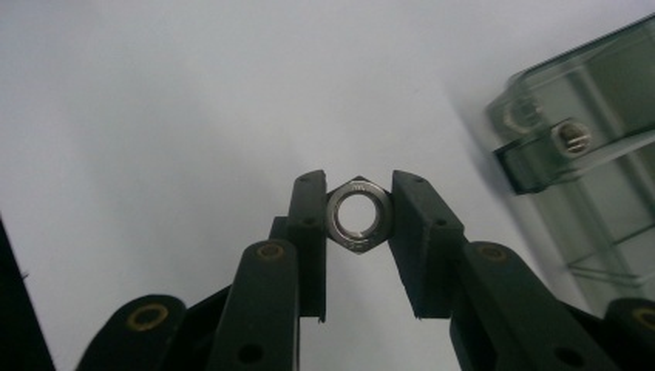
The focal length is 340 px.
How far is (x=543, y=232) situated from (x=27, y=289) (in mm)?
280

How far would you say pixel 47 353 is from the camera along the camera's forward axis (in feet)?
0.582

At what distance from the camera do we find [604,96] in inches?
7.17

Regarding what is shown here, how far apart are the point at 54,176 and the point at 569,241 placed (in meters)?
0.276

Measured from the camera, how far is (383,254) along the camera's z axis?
0.179m

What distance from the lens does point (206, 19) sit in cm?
19.8

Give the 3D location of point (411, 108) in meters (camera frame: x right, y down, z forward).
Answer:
(0.048, -0.043, 0.189)

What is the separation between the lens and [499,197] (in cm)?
18.2

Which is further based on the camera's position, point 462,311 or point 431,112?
point 431,112

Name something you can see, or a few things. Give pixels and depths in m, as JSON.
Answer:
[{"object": "steel hex nut", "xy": [356, 215], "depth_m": 0.182}]

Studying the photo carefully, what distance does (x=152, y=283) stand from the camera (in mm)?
179

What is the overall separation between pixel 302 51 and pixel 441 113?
8.7 centimetres

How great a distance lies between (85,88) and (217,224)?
0.113 m

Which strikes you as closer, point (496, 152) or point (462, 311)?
point (462, 311)

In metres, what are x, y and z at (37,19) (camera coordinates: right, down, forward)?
(-0.173, -0.099, 0.200)

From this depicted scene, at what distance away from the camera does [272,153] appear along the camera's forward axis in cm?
18.7

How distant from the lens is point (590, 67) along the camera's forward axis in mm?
182

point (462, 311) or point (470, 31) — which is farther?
point (470, 31)
